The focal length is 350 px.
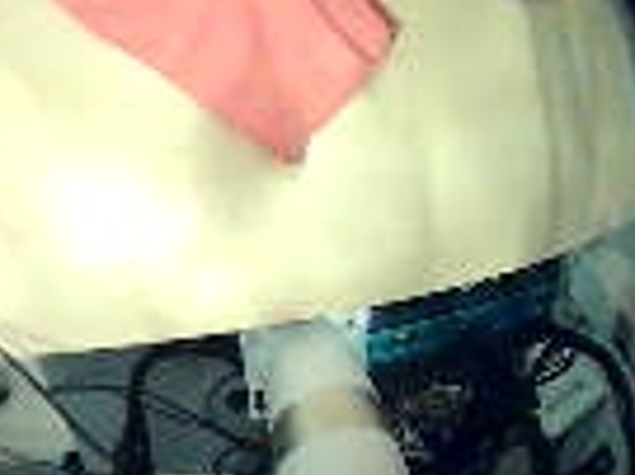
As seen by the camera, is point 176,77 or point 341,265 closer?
point 176,77

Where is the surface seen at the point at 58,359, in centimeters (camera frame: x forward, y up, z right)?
(44.4, -20.5, -39.0)

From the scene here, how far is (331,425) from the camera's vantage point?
23.9 centimetres

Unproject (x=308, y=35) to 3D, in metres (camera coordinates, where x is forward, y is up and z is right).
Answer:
(0.275, 0.149, 0.010)

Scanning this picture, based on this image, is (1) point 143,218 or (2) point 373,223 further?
(2) point 373,223

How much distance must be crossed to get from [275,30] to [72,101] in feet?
0.55

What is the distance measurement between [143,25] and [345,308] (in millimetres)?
288

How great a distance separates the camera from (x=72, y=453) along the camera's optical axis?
3.654ft

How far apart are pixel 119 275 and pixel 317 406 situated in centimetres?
19.5

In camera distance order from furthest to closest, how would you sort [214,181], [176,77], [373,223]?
[373,223], [214,181], [176,77]

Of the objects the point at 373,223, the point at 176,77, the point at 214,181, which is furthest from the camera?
the point at 373,223

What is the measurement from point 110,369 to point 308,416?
383 mm

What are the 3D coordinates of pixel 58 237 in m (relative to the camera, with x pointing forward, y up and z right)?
(0.250, 0.005, -0.212)

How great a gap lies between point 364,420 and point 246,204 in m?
0.18

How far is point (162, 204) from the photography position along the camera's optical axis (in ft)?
0.90

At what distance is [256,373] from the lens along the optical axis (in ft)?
1.29

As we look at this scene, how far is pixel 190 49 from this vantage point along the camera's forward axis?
24.9 cm

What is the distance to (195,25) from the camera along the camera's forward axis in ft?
0.81

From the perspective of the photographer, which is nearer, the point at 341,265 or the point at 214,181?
the point at 214,181

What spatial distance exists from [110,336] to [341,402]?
0.21m

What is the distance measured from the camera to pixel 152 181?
10.43 inches

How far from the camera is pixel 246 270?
1.022 feet

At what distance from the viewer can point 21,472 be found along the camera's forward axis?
1040 millimetres
